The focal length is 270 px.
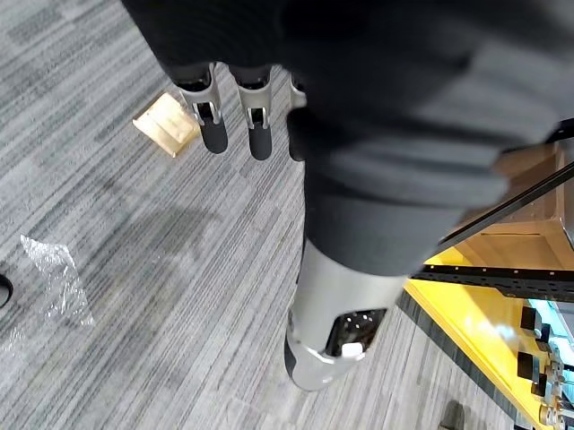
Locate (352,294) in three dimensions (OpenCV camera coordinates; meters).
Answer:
(0.017, 0.021, 0.080)

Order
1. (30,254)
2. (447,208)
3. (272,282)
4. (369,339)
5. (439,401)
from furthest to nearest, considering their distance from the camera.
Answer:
(439,401) > (272,282) > (30,254) > (369,339) > (447,208)

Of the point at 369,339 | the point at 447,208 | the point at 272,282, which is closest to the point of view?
the point at 447,208

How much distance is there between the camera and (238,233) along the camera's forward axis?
0.654 meters

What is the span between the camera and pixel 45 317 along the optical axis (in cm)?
48.6

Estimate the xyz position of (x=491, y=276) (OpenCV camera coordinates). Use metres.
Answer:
(0.486, 0.134, 0.669)

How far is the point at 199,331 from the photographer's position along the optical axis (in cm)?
57.7

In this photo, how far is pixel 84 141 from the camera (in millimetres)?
553

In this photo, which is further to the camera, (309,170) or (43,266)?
(43,266)

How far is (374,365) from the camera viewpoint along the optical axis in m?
0.892

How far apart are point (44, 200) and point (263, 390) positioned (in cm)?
61.3

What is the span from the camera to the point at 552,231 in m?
0.633

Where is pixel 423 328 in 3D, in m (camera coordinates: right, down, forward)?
(0.528, 0.435, 1.110)

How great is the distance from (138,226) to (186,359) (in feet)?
0.964

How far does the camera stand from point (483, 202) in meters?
0.068

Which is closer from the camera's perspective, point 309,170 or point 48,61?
point 309,170

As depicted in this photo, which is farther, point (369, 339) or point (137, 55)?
point (137, 55)

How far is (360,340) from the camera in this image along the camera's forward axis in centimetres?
9.2

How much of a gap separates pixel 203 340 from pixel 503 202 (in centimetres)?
82.2

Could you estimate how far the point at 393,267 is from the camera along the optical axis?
0.074 m

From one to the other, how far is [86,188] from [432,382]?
1352 millimetres

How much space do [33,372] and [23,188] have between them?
0.329 m

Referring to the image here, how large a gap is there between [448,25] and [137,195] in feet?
2.098
